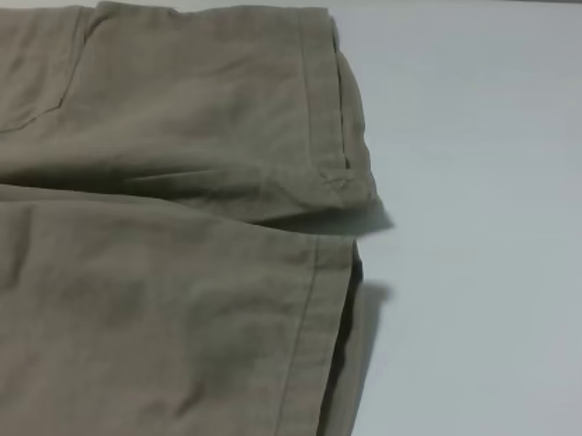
| hems visible | yes |
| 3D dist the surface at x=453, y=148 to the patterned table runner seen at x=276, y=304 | no patterned table runner visible |
